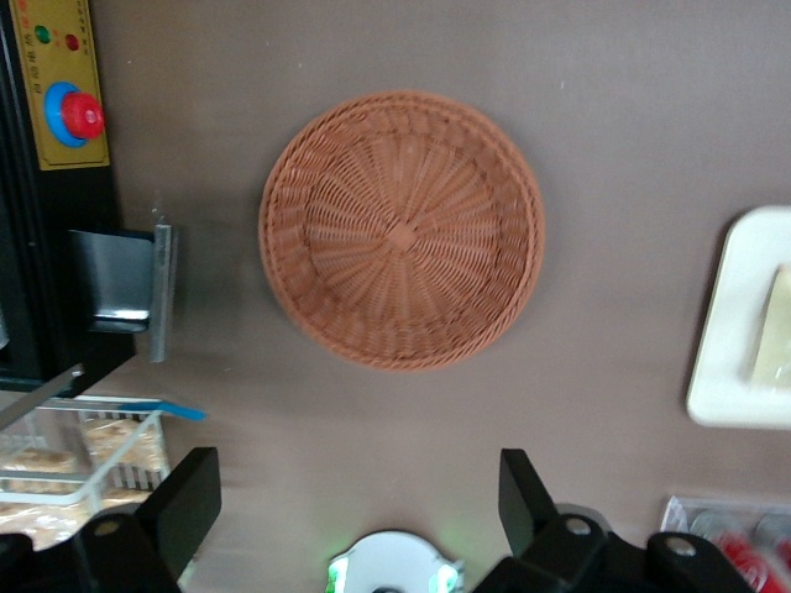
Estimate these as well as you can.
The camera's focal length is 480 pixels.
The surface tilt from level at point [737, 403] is 0 deg.
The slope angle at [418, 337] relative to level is 51 deg.
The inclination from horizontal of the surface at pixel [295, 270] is 61 deg.
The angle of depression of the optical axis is 69 deg.
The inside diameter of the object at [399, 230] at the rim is 27.5 centimetres.
